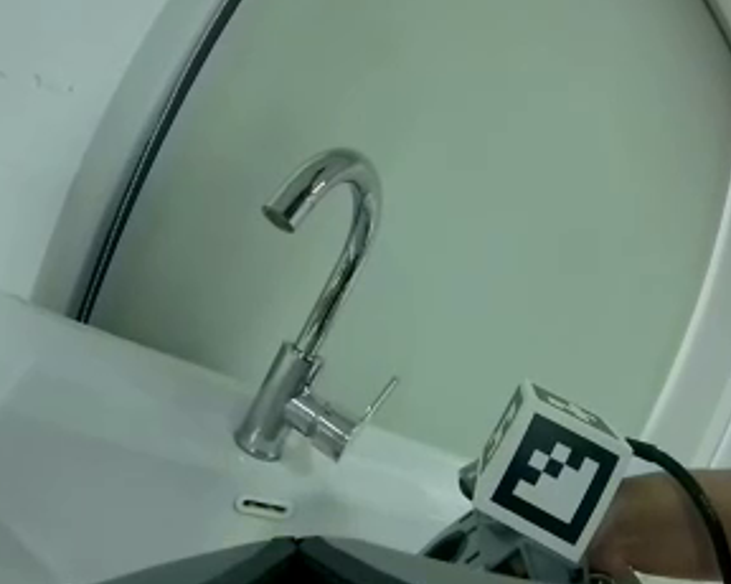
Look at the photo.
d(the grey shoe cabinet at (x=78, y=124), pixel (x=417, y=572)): Not in the image
